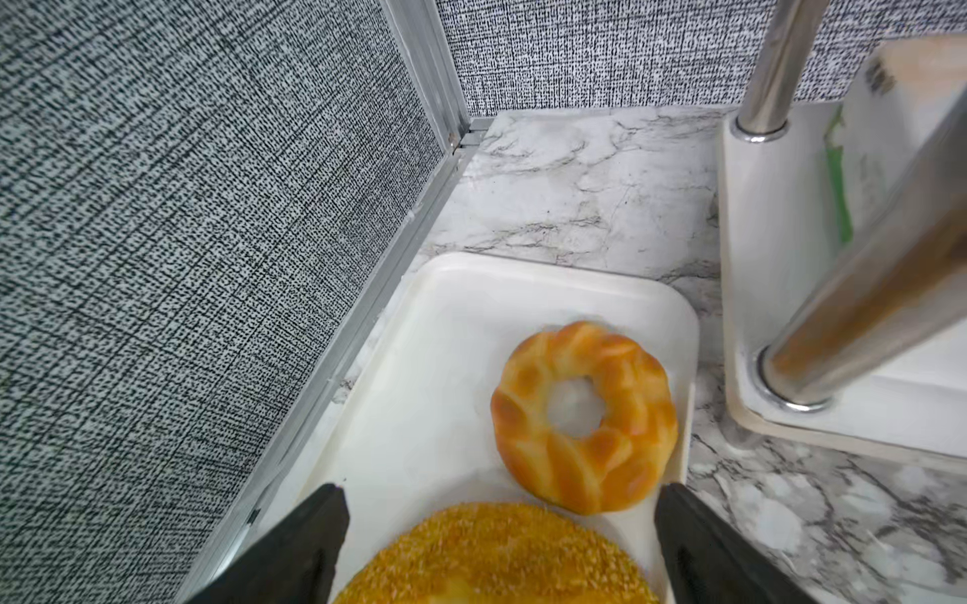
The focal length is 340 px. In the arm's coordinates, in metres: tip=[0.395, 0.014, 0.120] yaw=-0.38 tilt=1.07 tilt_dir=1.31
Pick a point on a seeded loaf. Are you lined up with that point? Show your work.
Seeded loaf: at (491, 555)
Spot straight below the gripper: (531, 518)
Gap right in the image ≈ -0.016 m
Gap up in the image ≈ -0.013 m
Image right, in the arm's axes = (cos(yaw), sin(yaw)) = (cos(-0.38), sin(-0.38)) = (0.929, -0.371)
Image up, in the arm's axes = (-sin(yaw), cos(yaw)) = (0.371, 0.929)
Move = gap right × image right + gap up × image up = -0.016 × (0.929, -0.371) + (-0.013) × (0.371, 0.929) = (-0.020, -0.006) m
Goal = tip + move = (0.395, 0.014) + (-0.020, -0.006) = (0.375, 0.008) m
Distance to move = √((-0.020)² + (-0.006)²) = 0.021 m
Lined up (within 0.02 m)? 0.021 ≥ 0.02, so no
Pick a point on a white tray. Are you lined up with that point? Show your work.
White tray: at (419, 366)
Spot straight below the gripper: (531, 518)
Gap right in the image ≈ -0.084 m
Gap up in the image ≈ 0.098 m
Image right, in the arm's axes = (cos(yaw), sin(yaw)) = (cos(-0.38), sin(-0.38)) = (0.929, -0.371)
Image up, in the arm's axes = (-sin(yaw), cos(yaw)) = (0.371, 0.929)
Move = gap right × image right + gap up × image up = -0.084 × (0.929, -0.371) + 0.098 × (0.371, 0.929) = (-0.042, 0.122) m
Goal = tip + move = (0.395, 0.014) + (-0.042, 0.122) = (0.353, 0.136) m
Distance to move = √((-0.042)² + 0.122²) = 0.129 m
Lined up (within 0.02 m)? 0.129 ≥ 0.02, so no
